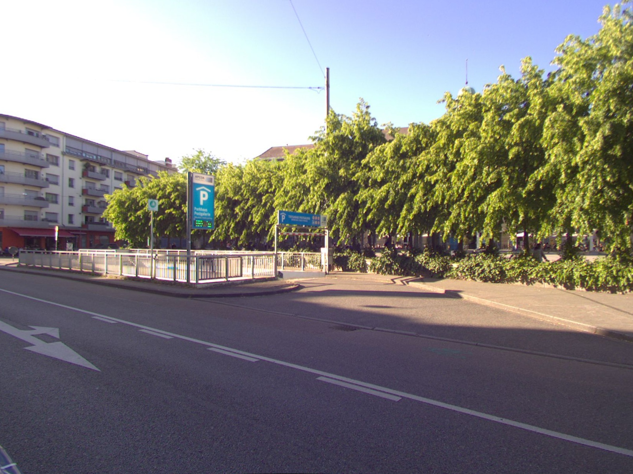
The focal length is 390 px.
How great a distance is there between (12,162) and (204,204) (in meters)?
50.9

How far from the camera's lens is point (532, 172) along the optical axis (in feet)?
43.3

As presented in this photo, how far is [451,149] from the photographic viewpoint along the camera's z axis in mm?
15574

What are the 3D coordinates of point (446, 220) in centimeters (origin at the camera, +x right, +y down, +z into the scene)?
(505, -62, 1578)

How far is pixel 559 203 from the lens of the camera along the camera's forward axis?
495 inches

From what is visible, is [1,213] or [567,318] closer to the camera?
[567,318]

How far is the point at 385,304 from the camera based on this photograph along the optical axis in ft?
34.6

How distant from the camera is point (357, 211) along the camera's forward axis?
19564 mm

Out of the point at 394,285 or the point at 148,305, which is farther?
the point at 394,285

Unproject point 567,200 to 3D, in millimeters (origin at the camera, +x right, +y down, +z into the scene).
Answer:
(7564, -1082, 12503)

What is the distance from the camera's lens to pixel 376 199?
17.8 meters

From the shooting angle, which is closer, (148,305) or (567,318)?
(567,318)

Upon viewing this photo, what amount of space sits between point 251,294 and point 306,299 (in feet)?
5.91

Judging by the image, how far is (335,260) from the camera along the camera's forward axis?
2149cm

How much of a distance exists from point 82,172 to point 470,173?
6522 centimetres

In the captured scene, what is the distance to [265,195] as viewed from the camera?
89.3 feet

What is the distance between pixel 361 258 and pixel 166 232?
802 inches

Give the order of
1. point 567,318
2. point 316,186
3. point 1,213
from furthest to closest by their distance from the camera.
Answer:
point 1,213, point 316,186, point 567,318

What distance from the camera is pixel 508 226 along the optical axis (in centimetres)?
1424

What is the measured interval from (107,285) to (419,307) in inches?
463

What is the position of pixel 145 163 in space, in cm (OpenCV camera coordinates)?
(-3455, -1442, 7745)

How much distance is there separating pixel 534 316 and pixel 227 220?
22.6m

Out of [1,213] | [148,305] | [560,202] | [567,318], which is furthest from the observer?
[1,213]
